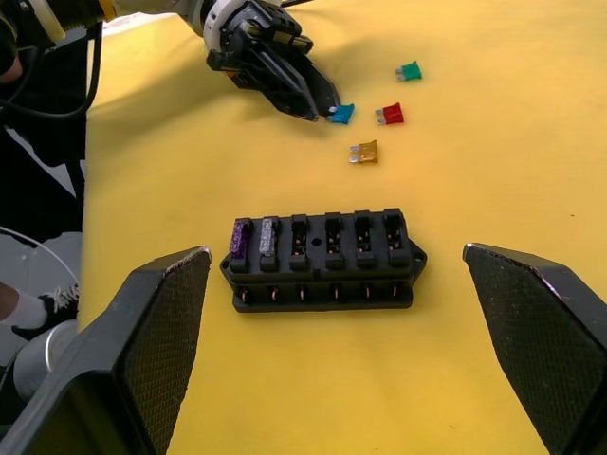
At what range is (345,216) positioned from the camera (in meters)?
0.19

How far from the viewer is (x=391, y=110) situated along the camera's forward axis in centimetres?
25.8

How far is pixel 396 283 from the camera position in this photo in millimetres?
178

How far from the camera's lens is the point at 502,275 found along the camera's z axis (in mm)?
86

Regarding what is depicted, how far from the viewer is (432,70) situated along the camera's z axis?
0.913ft

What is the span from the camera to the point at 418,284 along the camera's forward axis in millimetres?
189

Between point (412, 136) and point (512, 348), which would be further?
point (412, 136)

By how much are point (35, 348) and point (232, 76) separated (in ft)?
1.16

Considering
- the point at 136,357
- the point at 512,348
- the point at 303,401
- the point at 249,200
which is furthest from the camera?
the point at 249,200

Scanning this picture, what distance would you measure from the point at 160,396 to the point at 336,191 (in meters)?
0.18

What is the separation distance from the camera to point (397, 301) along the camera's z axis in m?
0.18

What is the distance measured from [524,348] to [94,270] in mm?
235

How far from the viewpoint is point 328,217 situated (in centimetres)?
18.8

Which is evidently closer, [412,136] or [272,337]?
[272,337]

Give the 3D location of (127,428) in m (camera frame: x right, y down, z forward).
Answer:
(-0.029, 0.034, 0.061)

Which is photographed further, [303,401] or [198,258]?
[303,401]

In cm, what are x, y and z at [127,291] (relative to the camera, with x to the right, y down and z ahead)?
(-3.3, 1.3, 7.1)

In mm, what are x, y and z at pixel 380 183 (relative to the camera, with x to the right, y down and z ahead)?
(50, -27, 229)

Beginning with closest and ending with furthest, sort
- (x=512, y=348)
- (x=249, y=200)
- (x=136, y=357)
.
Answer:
(x=136, y=357) < (x=512, y=348) < (x=249, y=200)

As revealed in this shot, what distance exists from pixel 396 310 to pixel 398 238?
37 mm

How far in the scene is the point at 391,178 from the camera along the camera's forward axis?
229mm

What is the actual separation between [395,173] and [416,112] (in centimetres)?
5.8

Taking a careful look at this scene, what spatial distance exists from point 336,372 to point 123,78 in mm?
331
